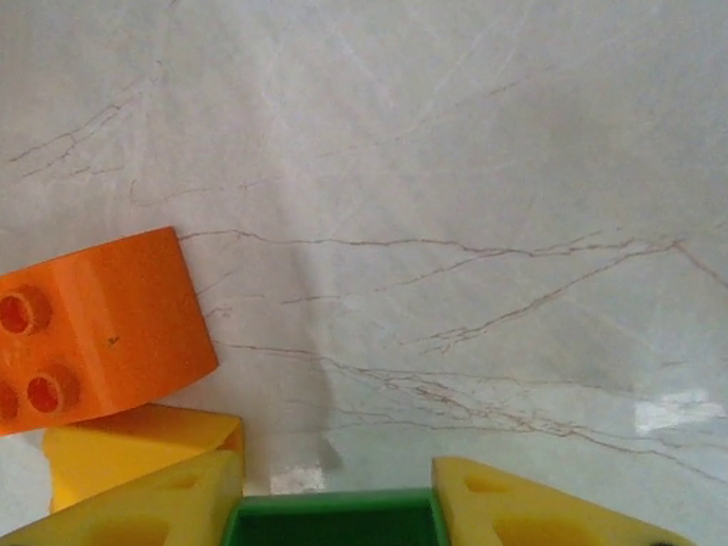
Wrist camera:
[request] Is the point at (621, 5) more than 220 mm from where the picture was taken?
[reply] No
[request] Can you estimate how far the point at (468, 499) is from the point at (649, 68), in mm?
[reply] 71 mm
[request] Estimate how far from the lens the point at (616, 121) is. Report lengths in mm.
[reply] 94 mm
